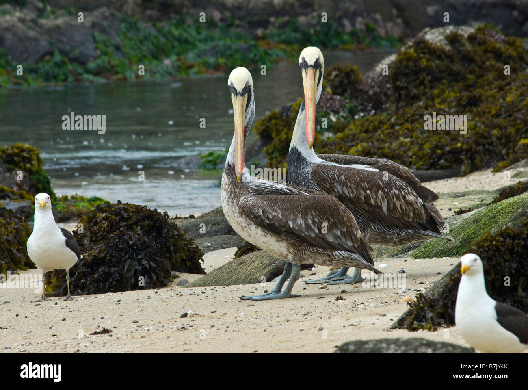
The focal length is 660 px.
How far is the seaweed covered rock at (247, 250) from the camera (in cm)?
825.8
